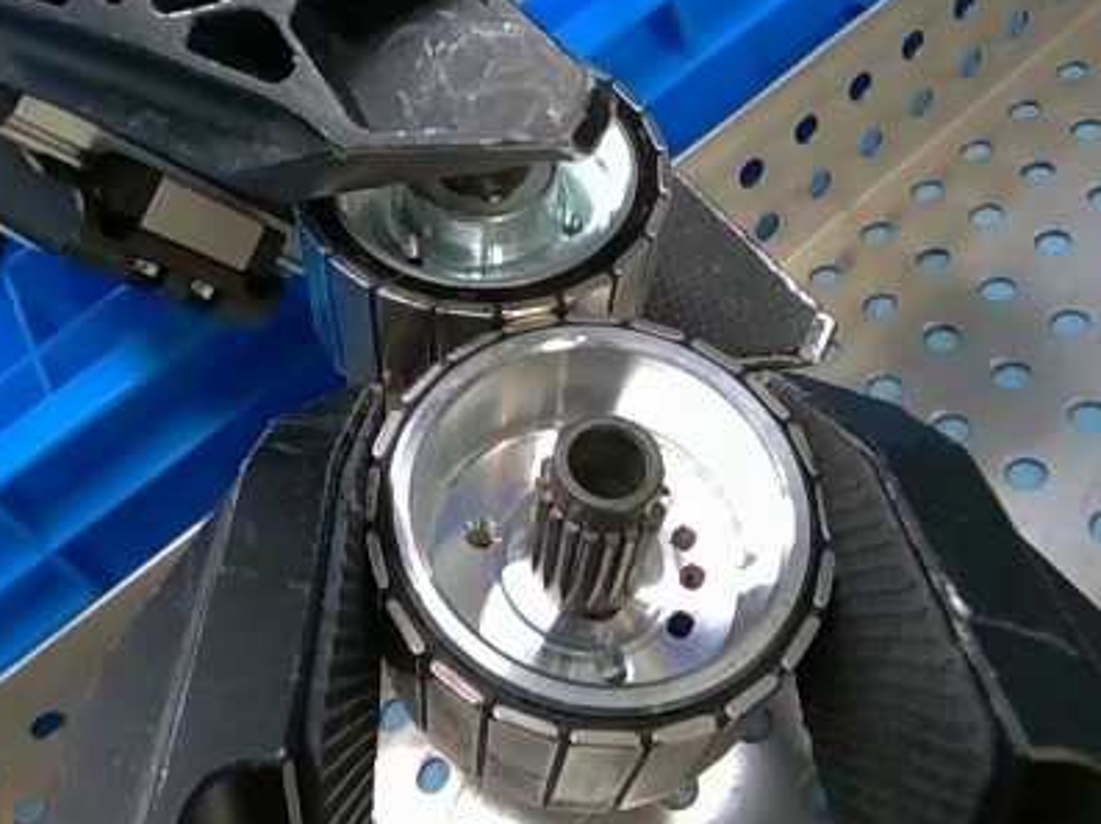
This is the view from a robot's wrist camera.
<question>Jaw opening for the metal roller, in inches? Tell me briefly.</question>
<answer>The width of the metal roller is 1.3 inches.</answer>
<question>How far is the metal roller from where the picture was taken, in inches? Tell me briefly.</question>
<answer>The metal roller has a depth from the camera of 3.1 inches.</answer>
